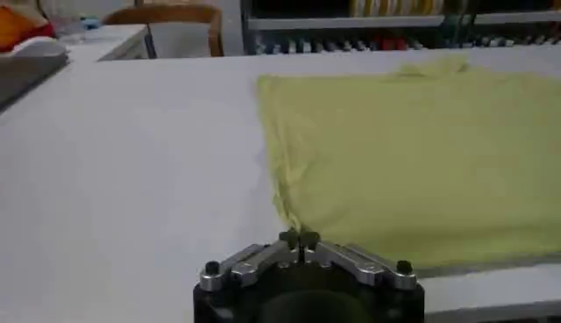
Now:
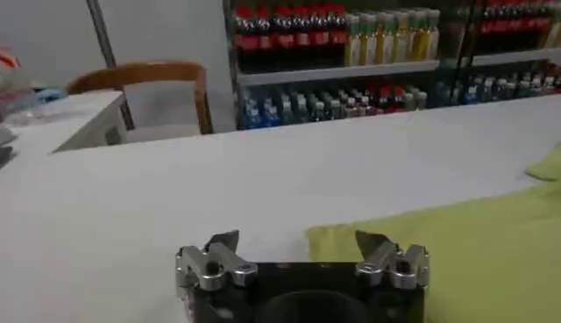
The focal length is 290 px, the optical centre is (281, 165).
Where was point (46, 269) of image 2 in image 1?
[98, 115]
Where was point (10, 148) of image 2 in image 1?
[65, 57]
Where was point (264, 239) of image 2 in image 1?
[222, 110]
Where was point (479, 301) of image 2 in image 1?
[325, 139]
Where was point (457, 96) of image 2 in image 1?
hidden
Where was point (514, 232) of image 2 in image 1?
[374, 117]
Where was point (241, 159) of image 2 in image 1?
[224, 73]
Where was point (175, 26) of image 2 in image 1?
out of view
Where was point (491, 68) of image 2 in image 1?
[503, 29]
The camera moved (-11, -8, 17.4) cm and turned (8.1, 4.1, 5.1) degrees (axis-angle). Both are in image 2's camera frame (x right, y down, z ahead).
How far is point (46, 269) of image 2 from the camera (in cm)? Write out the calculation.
In image 1: (98, 115)
Lens distortion: small
Without the rotation = (98, 115) rotated by (-8.1, -4.1, -5.1) degrees = (68, 173)
Disparity in y = 173 - 269 = -96 px
Pixels from centre = 173 - 165 = 8 px
Depth = (focal length * move down - pixels from centre * move ahead) / disparity = (290 * (-8) - 8 * 17.4) / (-96) = (-2320 - 139.2) / (-96) = -2459.2 / (-96) = 25.6 cm
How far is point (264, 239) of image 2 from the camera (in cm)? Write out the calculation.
In image 1: (222, 110)
Lens distortion: small
Without the rotation = (222, 110) rotated by (-8.1, -4.1, -5.1) degrees = (198, 157)
Disparity in y = 157 - 239 = -82 px
Pixels from centre = 157 - 165 = -8 px
Depth = (focal length * move down - pixels from centre * move ahead) / disparity = (290 * (-8) - (-8) * 17.4) / (-82) = (-2320 - (-139.2)) / (-82) = -2180.8 / (-82) = 26.6 cm
